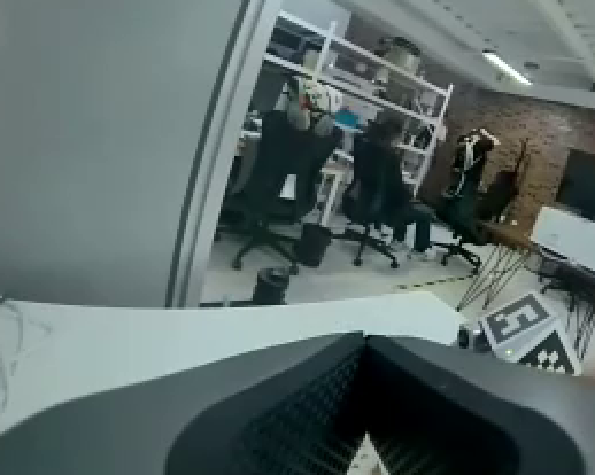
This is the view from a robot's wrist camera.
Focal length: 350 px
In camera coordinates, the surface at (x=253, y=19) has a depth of 0.48 m.
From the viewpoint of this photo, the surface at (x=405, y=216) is 2.77 m away.
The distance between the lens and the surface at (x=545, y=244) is 1.85 m.
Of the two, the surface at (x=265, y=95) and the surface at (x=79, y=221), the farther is the surface at (x=265, y=95).
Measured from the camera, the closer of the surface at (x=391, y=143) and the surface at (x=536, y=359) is the surface at (x=536, y=359).
